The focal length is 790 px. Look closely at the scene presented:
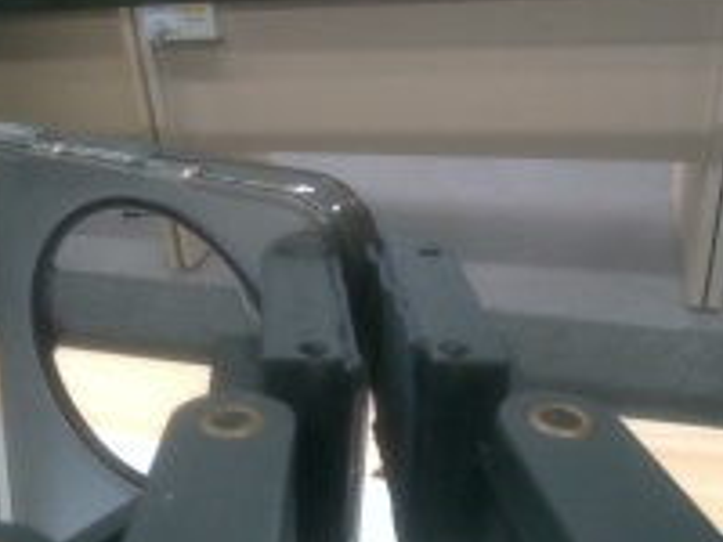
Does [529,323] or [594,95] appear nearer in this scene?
[594,95]

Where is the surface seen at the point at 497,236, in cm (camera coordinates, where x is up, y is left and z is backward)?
(9.0, -34.2, -207.9)

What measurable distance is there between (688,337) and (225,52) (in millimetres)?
1118

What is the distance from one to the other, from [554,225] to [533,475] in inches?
82.79

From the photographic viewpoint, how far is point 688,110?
1.53 meters

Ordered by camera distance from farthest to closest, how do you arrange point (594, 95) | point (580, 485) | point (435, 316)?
point (594, 95) → point (435, 316) → point (580, 485)

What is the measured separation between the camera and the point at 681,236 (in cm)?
195.6

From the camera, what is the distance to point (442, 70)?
1591 mm

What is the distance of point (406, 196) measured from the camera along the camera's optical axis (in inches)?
90.95

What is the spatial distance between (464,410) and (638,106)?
1.59 meters

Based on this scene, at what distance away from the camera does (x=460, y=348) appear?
78 millimetres

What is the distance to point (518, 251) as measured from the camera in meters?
2.00

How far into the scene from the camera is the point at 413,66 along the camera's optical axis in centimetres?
159.8

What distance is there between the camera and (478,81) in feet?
5.22

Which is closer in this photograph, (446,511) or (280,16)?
(446,511)

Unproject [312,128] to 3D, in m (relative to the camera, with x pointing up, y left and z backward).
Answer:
(0.314, 0.111, -1.717)

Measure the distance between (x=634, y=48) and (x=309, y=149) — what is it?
26.94 inches
